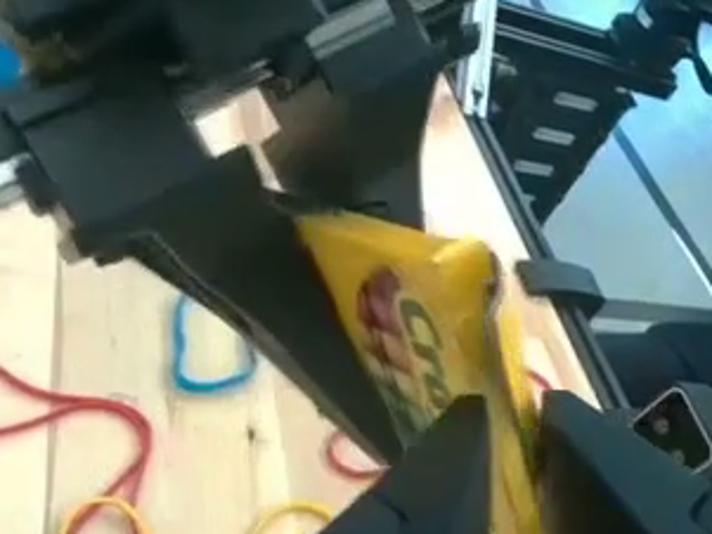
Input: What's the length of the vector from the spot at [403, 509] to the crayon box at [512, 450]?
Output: 4.0 cm.
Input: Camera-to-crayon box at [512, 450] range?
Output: 10.5 cm.
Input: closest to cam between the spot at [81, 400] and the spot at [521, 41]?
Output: The spot at [81, 400].
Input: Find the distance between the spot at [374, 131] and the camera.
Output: 14.1 cm.
